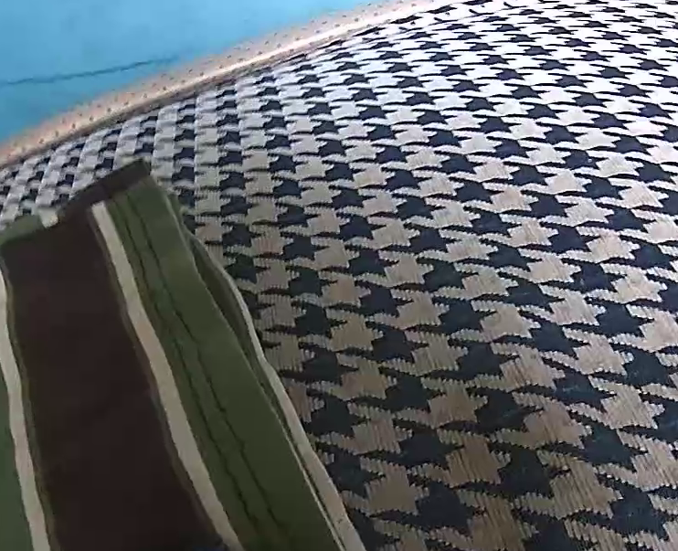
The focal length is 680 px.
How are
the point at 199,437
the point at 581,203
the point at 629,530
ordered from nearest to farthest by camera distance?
the point at 629,530 < the point at 199,437 < the point at 581,203

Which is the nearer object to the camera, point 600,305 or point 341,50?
point 600,305

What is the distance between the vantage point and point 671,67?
1.084ft

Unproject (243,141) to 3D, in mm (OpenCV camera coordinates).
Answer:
(-52, -74, 363)

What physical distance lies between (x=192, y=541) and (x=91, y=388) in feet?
0.219

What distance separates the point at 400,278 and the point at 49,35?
0.347 meters

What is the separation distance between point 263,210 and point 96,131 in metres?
0.199

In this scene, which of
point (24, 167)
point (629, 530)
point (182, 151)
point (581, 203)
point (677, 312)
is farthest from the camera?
point (24, 167)

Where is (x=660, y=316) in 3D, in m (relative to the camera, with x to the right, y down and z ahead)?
(0.107, 0.011, 0.210)

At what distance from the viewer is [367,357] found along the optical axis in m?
0.230

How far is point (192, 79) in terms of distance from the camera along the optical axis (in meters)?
0.441

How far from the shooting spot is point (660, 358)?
0.197 m

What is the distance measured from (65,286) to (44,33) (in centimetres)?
29.6

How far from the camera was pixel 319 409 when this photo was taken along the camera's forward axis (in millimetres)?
218

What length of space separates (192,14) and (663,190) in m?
0.341

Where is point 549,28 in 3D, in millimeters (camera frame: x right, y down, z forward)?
(128, -159, 396)

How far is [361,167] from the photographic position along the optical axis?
0.318m

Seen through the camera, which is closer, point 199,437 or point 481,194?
point 199,437

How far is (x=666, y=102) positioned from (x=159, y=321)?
0.845 ft

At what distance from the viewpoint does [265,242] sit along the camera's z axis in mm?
293

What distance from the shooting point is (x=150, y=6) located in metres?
0.447

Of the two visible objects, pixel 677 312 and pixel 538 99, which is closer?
pixel 677 312

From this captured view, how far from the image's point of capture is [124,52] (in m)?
0.456
